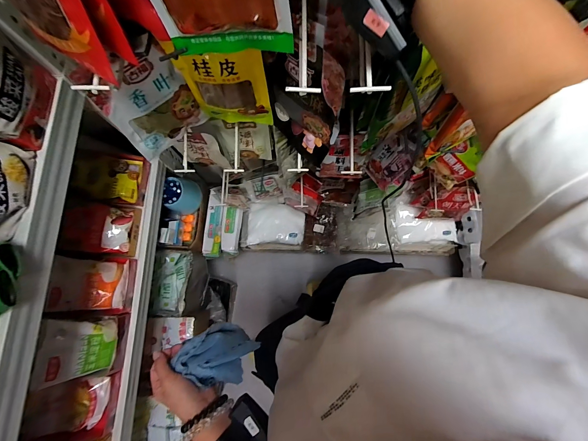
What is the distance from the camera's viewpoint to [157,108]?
1.590 ft

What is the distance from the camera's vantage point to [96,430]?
28.95 inches

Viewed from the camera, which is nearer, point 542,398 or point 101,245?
point 542,398

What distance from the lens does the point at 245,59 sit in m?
0.409

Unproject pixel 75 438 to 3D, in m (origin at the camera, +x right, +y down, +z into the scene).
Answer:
(-0.547, 0.546, 0.708)

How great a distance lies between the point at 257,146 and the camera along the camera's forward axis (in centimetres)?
71.2

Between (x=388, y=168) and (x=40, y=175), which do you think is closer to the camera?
(x=40, y=175)

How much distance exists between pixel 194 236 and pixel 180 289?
0.202m

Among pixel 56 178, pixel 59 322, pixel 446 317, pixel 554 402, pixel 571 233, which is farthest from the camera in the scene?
pixel 59 322

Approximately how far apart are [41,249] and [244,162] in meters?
0.629

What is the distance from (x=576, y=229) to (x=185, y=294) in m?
1.052

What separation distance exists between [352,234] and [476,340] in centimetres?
95.4

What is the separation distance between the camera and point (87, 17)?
25.2 centimetres

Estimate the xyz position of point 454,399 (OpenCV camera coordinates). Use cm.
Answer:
(10.4, 11.6, 18.3)

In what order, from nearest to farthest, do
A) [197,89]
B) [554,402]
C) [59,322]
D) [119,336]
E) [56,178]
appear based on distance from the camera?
[554,402]
[197,89]
[56,178]
[59,322]
[119,336]

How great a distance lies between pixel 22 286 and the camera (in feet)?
1.523

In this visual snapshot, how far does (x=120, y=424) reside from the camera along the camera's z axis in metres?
0.775

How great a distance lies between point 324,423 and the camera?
0.747 feet

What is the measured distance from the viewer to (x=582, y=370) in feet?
0.518

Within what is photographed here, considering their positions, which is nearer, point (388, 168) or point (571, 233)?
point (571, 233)

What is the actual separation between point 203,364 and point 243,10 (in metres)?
0.462

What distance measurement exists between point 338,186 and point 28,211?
0.811 m

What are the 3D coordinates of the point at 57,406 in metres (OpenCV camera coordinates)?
(-0.623, 0.490, 0.743)
